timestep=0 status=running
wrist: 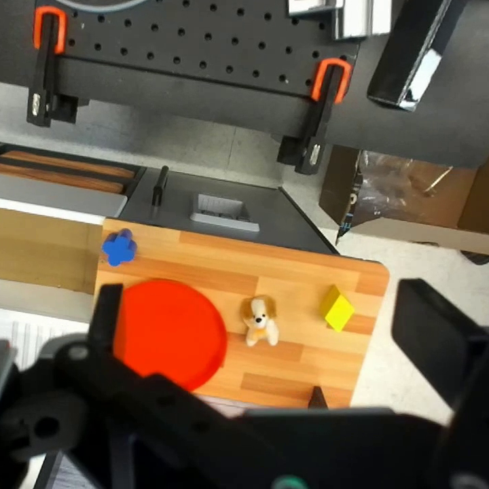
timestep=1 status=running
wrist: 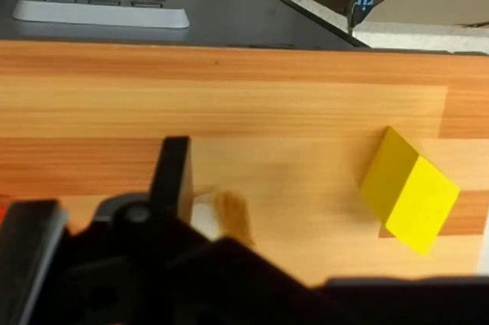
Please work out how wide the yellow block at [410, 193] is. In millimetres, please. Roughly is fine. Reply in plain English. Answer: roughly 37 millimetres
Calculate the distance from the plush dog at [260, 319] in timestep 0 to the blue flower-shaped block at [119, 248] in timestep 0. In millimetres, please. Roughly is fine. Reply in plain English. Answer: Roughly 211 millimetres in a straight line.
